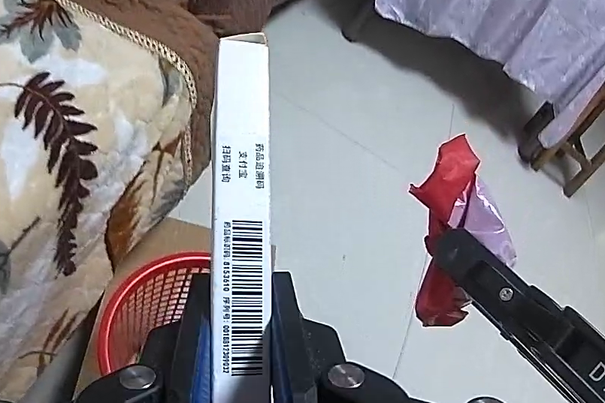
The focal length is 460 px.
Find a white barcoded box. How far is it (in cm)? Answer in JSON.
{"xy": [241, 193], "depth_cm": 11.1}
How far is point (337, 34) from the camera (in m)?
1.717
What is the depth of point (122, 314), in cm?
43.0
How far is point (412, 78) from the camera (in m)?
1.688
